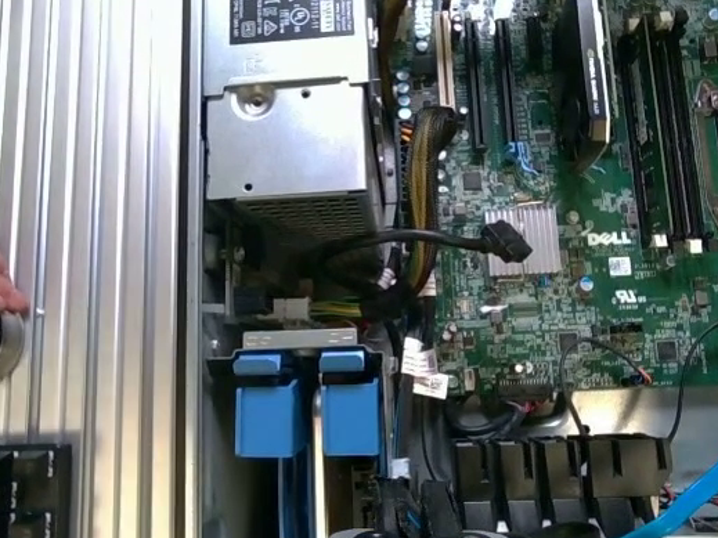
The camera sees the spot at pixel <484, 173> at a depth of 35.8 cm.
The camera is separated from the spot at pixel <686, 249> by 32.2 cm.
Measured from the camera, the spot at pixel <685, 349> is 32.7 cm away.
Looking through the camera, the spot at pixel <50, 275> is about 39.8 cm away.
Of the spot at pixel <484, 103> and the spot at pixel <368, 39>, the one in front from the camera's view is the spot at pixel <368, 39>.
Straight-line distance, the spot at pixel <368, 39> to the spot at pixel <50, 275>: 30.3 cm.
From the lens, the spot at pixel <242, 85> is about 22.0 cm away.
